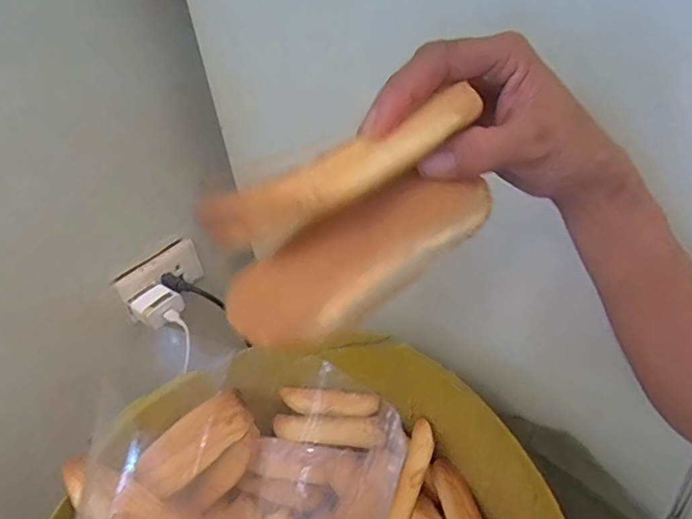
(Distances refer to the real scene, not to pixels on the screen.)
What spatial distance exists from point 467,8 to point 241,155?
34.9cm

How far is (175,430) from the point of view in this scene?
0.515 metres

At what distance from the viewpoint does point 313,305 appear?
9.07 inches

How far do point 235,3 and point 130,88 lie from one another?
0.168 metres

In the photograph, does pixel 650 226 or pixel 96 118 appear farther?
pixel 96 118

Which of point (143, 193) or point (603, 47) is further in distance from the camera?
point (143, 193)

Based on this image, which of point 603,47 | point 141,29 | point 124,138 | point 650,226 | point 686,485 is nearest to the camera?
point 650,226

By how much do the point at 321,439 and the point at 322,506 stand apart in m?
0.074

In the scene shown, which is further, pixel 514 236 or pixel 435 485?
pixel 435 485

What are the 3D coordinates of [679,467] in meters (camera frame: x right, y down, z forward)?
(0.326, 0.203, 0.498)

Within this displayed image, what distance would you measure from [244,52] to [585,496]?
0.566m

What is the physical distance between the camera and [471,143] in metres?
0.220

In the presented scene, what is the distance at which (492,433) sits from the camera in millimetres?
482

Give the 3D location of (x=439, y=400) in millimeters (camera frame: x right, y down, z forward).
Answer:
(97, 146, 533)

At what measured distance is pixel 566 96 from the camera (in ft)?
0.801

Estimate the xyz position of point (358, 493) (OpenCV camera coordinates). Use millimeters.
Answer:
(13, 243, 536)

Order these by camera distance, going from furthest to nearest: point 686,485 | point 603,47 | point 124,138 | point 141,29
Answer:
point 124,138
point 141,29
point 686,485
point 603,47

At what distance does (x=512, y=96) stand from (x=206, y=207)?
0.149 meters

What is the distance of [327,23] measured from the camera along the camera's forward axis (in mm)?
499

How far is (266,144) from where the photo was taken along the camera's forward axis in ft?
2.116

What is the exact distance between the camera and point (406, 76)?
0.718 feet

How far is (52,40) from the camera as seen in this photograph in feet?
1.835

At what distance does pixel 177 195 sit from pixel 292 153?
167mm
